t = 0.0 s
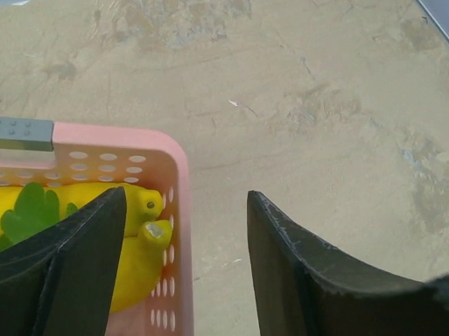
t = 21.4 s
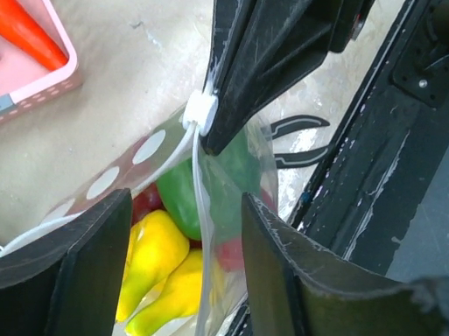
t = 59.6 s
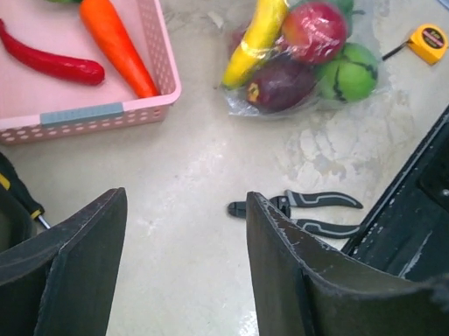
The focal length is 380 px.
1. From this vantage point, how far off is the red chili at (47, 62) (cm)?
It's about 44.5 cm away.
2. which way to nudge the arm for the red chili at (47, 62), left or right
Pretty sure it's left.
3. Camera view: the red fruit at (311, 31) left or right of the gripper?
Hmm, right.
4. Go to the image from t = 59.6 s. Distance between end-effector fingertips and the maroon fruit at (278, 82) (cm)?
Estimated at 33.4 cm.
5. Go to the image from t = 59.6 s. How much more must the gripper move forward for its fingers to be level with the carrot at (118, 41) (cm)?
It's 31.5 cm.
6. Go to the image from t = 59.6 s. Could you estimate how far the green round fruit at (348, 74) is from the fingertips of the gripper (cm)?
approx 38.2 cm
